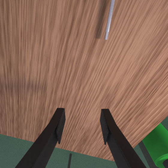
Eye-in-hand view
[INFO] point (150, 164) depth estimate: 104.0 cm
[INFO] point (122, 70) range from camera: 15.7 cm
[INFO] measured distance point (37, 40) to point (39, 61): 3.5 cm
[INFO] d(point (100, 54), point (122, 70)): 5.0 cm
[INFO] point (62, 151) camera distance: 184.9 cm
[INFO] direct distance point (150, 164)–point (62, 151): 157.1 cm
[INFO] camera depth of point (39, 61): 15.7 cm
